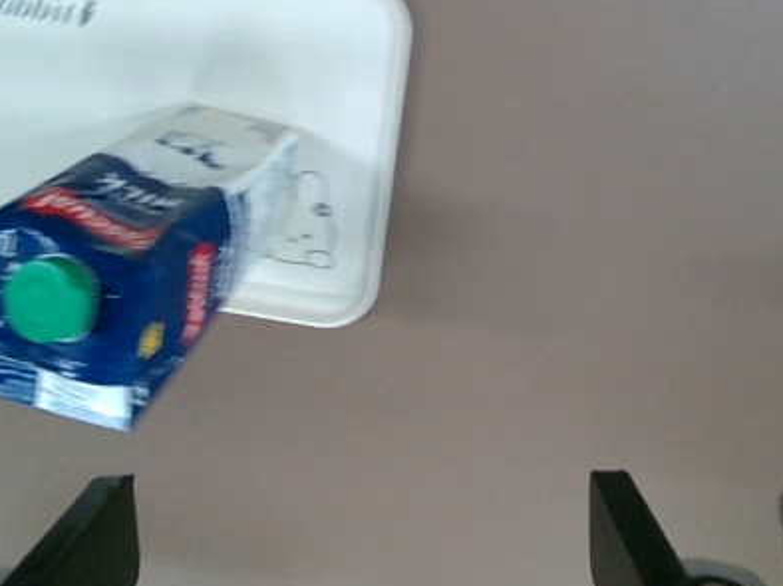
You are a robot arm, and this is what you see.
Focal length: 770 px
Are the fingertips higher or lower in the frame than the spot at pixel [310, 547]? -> higher
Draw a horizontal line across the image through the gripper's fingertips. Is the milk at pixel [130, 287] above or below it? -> above
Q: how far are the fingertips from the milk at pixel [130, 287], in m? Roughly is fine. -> 0.16 m
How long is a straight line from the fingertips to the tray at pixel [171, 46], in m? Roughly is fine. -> 0.35 m
